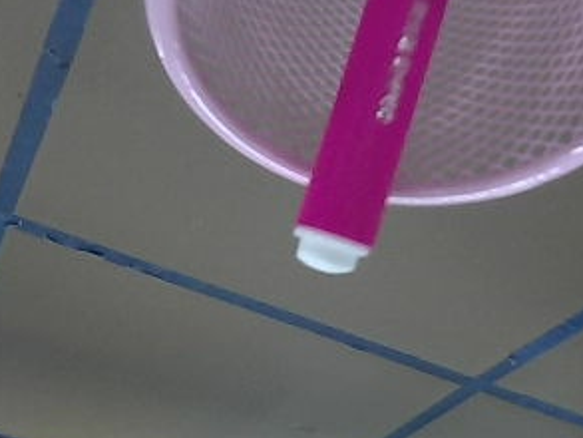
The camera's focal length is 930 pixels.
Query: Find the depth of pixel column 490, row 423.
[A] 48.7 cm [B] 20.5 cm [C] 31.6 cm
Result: [A] 48.7 cm
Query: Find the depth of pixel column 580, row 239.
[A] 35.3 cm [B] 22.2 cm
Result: [A] 35.3 cm
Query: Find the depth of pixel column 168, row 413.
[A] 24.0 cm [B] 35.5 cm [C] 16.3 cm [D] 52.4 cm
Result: [D] 52.4 cm
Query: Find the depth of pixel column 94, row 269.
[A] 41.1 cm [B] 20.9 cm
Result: [A] 41.1 cm
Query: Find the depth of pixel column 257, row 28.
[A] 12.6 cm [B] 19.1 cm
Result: [B] 19.1 cm
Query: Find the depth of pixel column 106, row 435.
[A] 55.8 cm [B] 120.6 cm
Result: [A] 55.8 cm
